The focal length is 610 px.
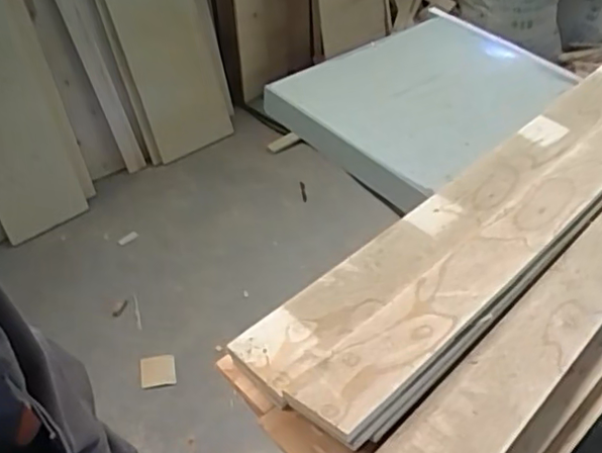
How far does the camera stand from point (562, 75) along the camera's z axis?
5.047 feet

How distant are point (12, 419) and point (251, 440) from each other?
4.147ft

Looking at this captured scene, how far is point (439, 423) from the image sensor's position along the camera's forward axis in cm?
63.5

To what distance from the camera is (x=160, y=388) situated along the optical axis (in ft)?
5.206

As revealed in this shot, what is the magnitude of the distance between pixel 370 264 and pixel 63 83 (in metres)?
1.476

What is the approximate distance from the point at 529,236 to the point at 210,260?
1293mm

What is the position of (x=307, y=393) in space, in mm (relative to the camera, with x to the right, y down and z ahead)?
(7, 174, 633)

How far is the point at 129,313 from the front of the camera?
1.804m

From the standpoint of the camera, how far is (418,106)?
141.1cm

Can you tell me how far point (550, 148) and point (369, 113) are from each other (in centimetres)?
45.3

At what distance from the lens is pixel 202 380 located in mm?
1595

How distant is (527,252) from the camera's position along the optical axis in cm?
82.3

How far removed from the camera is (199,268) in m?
1.955

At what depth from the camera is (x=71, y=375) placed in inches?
19.85

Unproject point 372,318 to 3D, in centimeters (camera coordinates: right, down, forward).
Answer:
(8.6, 11.0, 73.0)

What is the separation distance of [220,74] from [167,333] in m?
1.034

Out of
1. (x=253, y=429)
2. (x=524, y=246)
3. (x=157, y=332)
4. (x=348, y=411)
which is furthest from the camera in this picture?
(x=157, y=332)

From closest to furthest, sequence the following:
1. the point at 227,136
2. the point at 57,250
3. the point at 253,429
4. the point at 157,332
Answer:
the point at 253,429 → the point at 157,332 → the point at 57,250 → the point at 227,136

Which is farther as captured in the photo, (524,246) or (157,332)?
(157,332)

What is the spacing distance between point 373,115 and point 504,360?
83.0 centimetres

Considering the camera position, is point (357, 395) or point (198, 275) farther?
point (198, 275)

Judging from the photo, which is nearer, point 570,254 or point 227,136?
point 570,254

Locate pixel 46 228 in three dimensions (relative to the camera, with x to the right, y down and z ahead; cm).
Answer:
(-83.4, 0.5, 199.0)
